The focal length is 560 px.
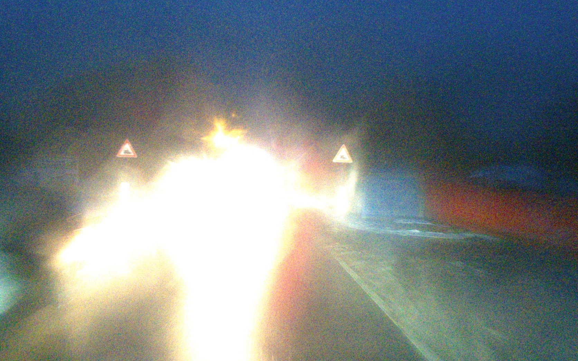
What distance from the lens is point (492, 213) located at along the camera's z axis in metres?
18.4

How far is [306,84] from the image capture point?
24.3m

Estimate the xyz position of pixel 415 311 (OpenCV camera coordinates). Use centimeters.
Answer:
(159, 156, 697)

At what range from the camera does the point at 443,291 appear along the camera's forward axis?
8321mm

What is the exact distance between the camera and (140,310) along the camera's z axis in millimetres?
6784

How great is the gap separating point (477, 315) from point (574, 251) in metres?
8.53

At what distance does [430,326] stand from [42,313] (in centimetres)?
422

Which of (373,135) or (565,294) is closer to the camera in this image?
(565,294)

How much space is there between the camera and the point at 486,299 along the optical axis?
8010 mm

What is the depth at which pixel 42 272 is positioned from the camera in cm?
538

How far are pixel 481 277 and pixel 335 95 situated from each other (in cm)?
1492

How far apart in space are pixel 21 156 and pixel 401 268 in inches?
788

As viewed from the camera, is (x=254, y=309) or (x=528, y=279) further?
(x=528, y=279)

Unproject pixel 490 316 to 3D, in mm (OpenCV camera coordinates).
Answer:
(2462, 1580, 6827)

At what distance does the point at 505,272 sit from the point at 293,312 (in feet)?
20.9

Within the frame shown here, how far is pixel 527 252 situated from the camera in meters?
16.2

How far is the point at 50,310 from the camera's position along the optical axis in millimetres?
6017

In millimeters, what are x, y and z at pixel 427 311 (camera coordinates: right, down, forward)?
(1715, 1544, 6889)

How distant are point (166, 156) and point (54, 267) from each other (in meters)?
19.1

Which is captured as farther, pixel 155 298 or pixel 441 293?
pixel 441 293

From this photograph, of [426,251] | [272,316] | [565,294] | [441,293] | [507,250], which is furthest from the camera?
[507,250]

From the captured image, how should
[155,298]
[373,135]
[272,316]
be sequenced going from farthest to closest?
[373,135] > [155,298] > [272,316]

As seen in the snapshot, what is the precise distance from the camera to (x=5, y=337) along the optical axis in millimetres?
4950
